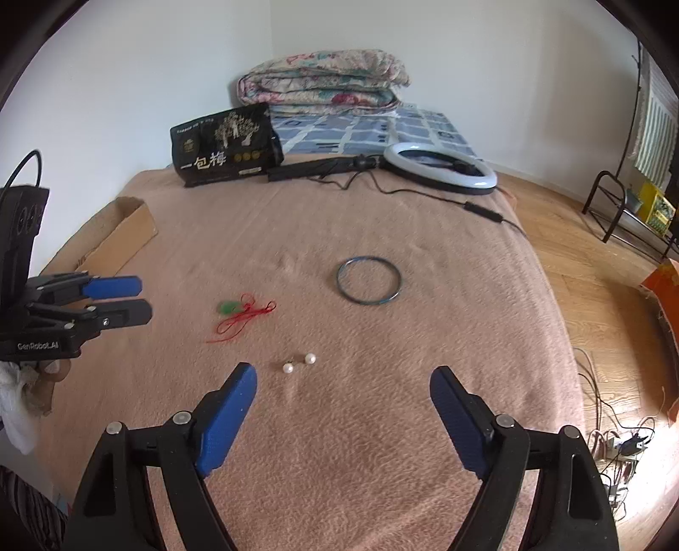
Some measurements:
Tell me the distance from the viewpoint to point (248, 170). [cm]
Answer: 45.9 centimeters
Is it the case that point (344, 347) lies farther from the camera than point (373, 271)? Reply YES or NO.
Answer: NO
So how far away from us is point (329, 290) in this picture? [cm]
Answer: 26.9 centimeters
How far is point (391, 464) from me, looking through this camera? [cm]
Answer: 15.9 centimeters
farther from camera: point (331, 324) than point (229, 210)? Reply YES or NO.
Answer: NO
